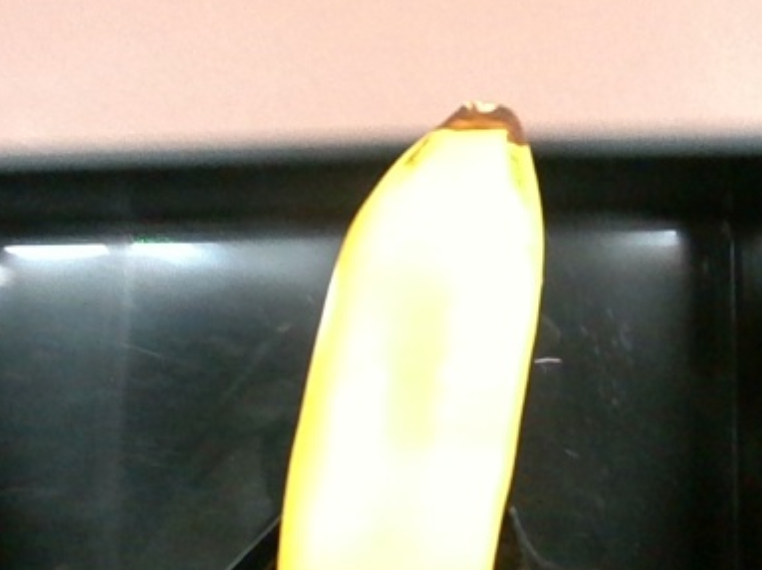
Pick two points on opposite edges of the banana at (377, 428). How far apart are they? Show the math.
Physical size ~ 3.5 cm
Edges: (299, 417), (516, 450)
Size in the image = sqrt((516 - 299)**2 + (450 - 417)**2) = 219 px
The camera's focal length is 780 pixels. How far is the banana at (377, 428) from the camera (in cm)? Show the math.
Depth = focal length * physical size / size in the image = 780 * 3.5 / 219 = 12.5 cm
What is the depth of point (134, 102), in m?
0.25
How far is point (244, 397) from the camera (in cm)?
25.4
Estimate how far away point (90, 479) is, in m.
0.26
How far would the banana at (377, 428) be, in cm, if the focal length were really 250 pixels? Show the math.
Depth = focal length * physical size / size in the image = 250 * 3.5 / 219 = 4.0 cm
